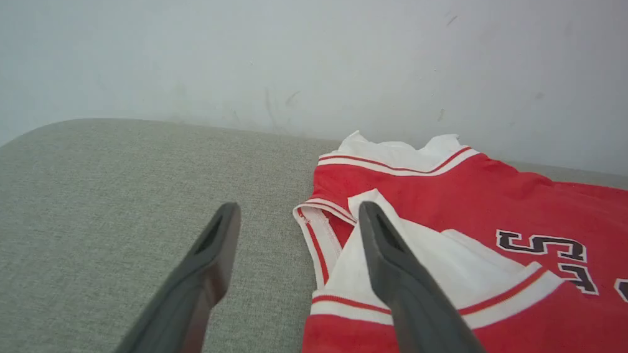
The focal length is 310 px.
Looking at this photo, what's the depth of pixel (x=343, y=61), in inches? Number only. 17.1
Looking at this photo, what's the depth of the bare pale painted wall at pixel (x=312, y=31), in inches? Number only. 16.3
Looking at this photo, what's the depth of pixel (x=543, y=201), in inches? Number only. 11.0
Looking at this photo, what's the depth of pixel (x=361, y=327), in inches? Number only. 6.1
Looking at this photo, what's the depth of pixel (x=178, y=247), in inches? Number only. 8.3
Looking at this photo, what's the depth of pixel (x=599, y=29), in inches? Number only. 14.5
